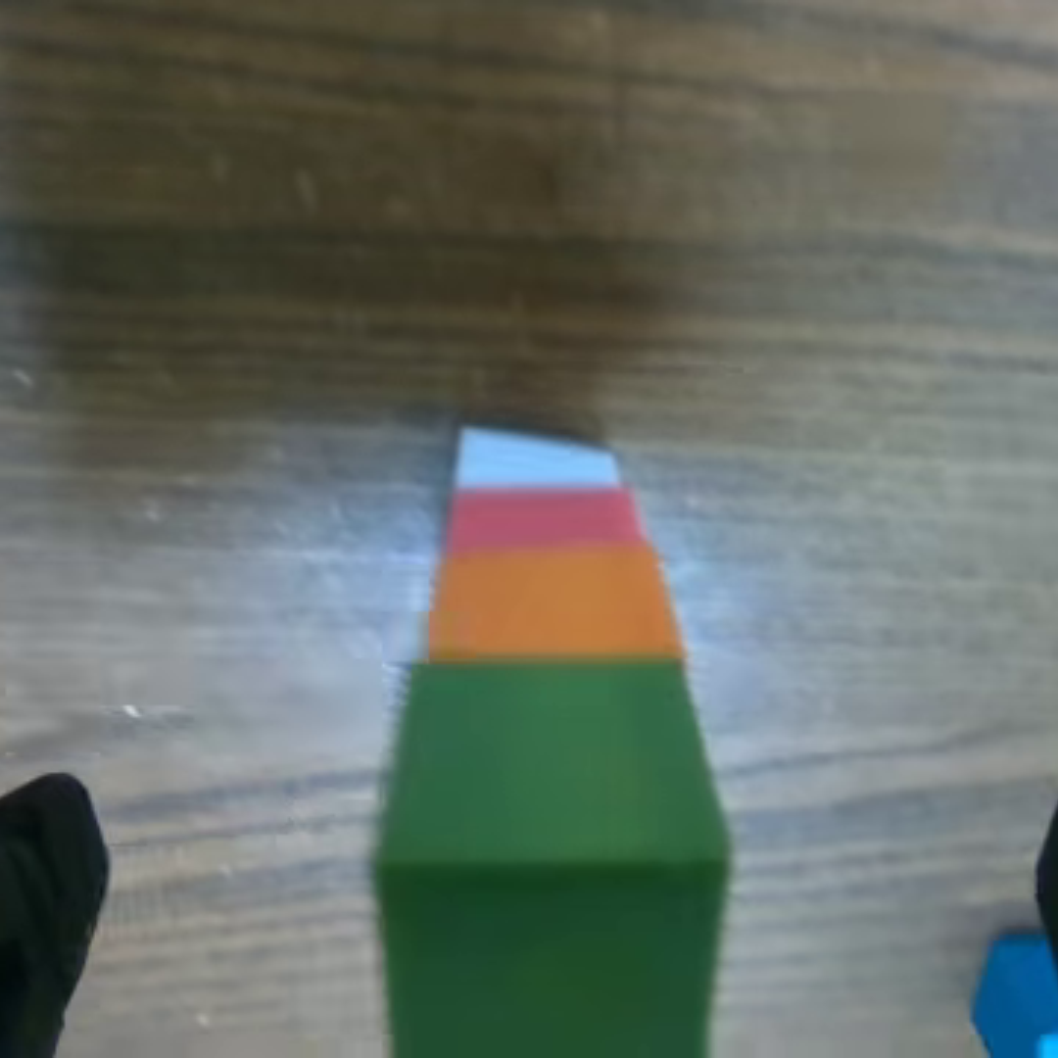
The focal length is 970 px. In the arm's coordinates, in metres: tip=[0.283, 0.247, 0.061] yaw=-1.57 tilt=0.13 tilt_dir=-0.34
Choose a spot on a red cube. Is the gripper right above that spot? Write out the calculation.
Red cube: pixel (545, 521)
Going straight down, the gripper lands at: (555, 552)
Offset right in the picture ≈ -0.003 m
Offset up in the picture ≈ 0.022 m
Picture right, in the arm's axes = (cos(yaw), sin(yaw)) = (cos(-1.57), sin(-1.57)) = (0.001, -1.000)
Picture up, in the arm's axes = (-sin(yaw), cos(yaw)) = (1.000, 0.001)
Move = offset right × picture right + offset up × picture up = -0.003 × (0.001, -1.000) + 0.022 × (1.000, 0.001) = (0.022, 0.003) m
Target = tip + move = (0.283, 0.247) + (0.022, 0.003) = (0.305, 0.250) m
Length of the move = √(0.022² + 0.003²) = 0.022 m
Lined up (within 0.02 m)? 0.022 ≥ 0.02, so no
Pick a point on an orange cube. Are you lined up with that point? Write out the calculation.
Orange cube: pixel (556, 601)
Going straight down, the gripper lands at: (555, 552)
Offset right in the picture ≈ -0.002 m
Offset up in the picture ≈ 0.022 m, after correcting for the viewing angle (in raw pixels, the point is below the landing spot)
Picture right, in the arm's axes = (cos(yaw), sin(yaw)) = (cos(-1.57), sin(-1.57)) = (0.001, -1.000)
Picture up, in the arm's axes = (-sin(yaw), cos(yaw)) = (1.000, 0.001)
Move = offset right × picture right + offset up × picture up = -0.002 × (0.001, -1.000) + 0.022 × (1.000, 0.001) = (0.022, 0.002) m
Target = tip + move = (0.283, 0.247) + (0.022, 0.002) = (0.305, 0.249) m
Length of the move = √(0.022² + 0.002²) = 0.022 m
Lined up (within 0.02 m)? 0.022 ≥ 0.02, so no
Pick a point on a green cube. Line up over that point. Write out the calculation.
Green cube: pixel (551, 824)
Going straight down, the gripper lands at: (555, 552)
Offset right in the picture ≈ -0.003 m
Offset up in the picture ≈ 0.019 m, after correcting for the viewing angle (in raw pixels, the point is below the landing spot)
Picture right, in the arm's axes = (cos(yaw), sin(yaw)) = (cos(-1.57), sin(-1.57)) = (0.001, -1.000)
Picture up, in the arm's axes = (-sin(yaw), cos(yaw)) = (1.000, 0.001)
Move = offset right × picture right + offset up × picture up = -0.003 × (0.001, -1.000) + 0.019 × (1.000, 0.001) = (0.019, 0.003) m
Target = tip + move = (0.283, 0.247) + (0.019, 0.003) = (0.302, 0.250) m
Length of the move = √(0.019² + 0.003²) = 0.019 m
Lined up before moving (within 0.02 m)? 0.019 < 0.02, so yes
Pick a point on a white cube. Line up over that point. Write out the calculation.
White cube: pixel (536, 459)
Going straight down, the gripper lands at: (555, 552)
Offset right in the picture ≈ -0.004 m
Offset up in the picture ≈ 0.018 m
Picture right, in the arm's axes = (cos(yaw), sin(yaw)) = (cos(-1.57), sin(-1.57)) = (0.001, -1.000)
Picture up, in the arm's axes = (-sin(yaw), cos(yaw)) = (1.000, 0.001)
Move = offset right × picture right + offset up × picture up = -0.004 × (0.001, -1.000) + 0.018 × (1.000, 0.001) = (0.018, 0.004) m
Target = tip + move = (0.283, 0.247) + (0.018, 0.004) = (0.301, 0.251) m
Length of the move = √(0.018² + 0.004²) = 0.018 m
Lined up before moving (within 0.02 m)? 0.018 < 0.02, so yes
